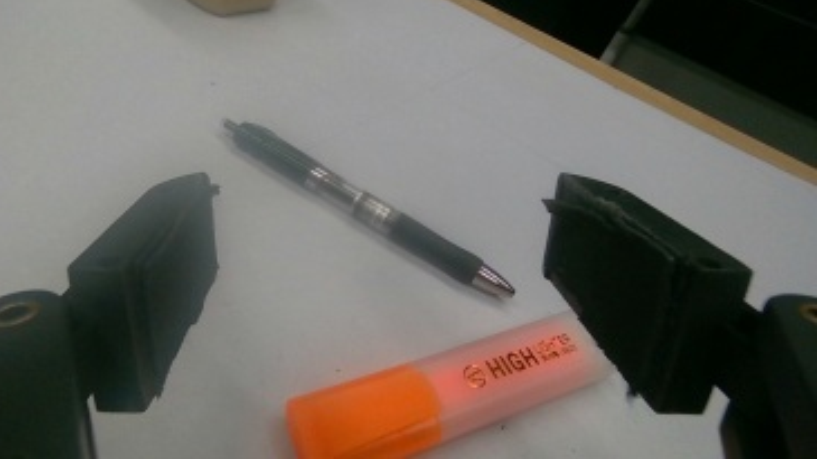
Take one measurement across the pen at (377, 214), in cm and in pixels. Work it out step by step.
Physical size ≈ 14.9 cm
Edge pixels: (223, 121), (509, 294)
Apparent size = √((509 - 223)² + (294 - 121)²) = 334 px
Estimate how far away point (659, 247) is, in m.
0.071
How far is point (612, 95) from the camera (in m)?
0.364
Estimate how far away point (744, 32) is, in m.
1.297
